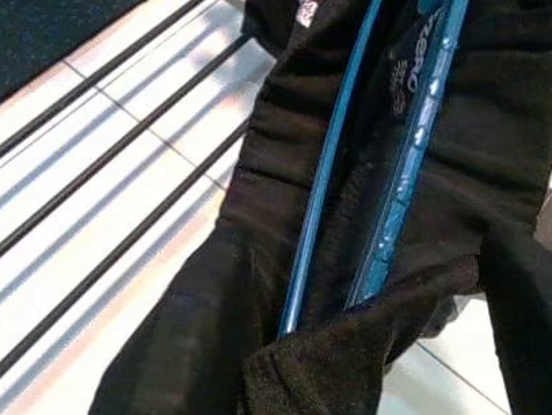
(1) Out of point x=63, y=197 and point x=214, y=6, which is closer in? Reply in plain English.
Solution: Checking point x=63, y=197 against point x=214, y=6, the one with less depth is point x=63, y=197.
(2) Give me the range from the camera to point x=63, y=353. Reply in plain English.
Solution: The estimated depth of point x=63, y=353 from the camera is 0.798 m.
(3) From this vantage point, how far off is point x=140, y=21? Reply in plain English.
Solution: In camera coordinates, point x=140, y=21 has a depth of 1.000 m.
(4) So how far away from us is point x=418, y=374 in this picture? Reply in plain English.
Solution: The camera depth at point x=418, y=374 is 0.865 m.
